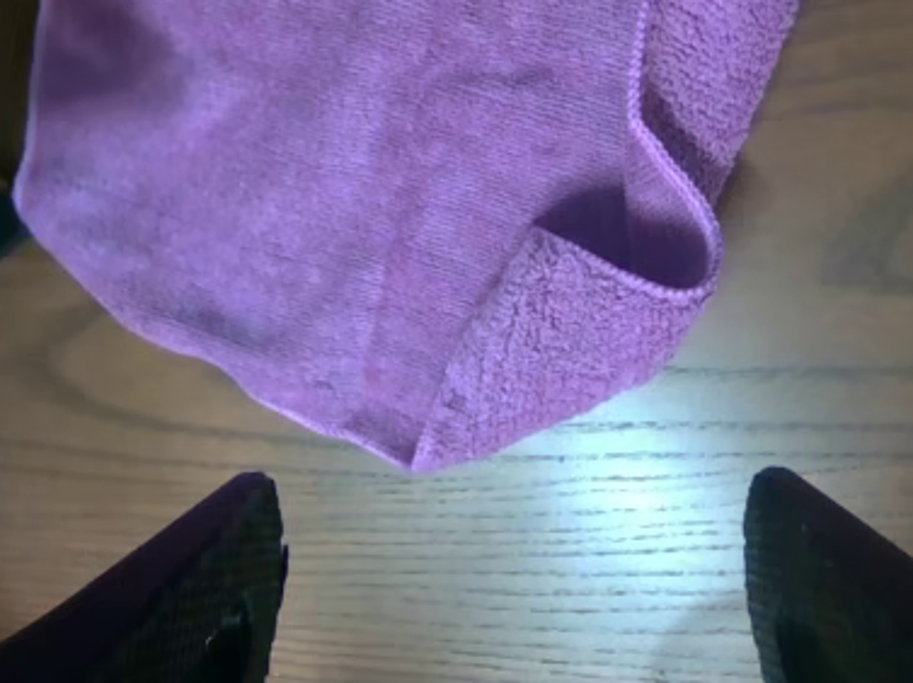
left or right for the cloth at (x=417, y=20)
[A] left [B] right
A
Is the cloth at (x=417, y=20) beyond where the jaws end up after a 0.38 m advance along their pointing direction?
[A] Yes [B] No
B
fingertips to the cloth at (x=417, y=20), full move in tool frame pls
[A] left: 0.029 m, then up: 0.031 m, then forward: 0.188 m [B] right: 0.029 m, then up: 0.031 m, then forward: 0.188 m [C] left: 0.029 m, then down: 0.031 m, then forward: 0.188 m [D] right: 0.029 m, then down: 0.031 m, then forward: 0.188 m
A
